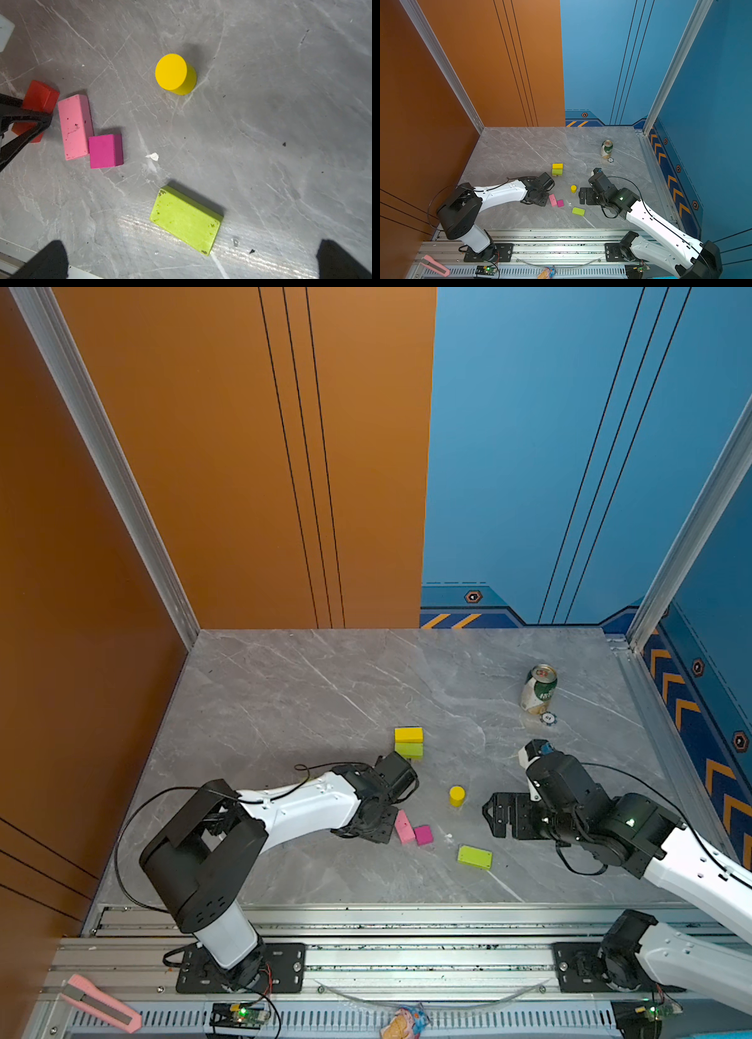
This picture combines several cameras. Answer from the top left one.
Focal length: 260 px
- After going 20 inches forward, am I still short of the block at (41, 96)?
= no
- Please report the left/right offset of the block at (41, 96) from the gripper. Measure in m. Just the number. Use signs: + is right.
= -0.163
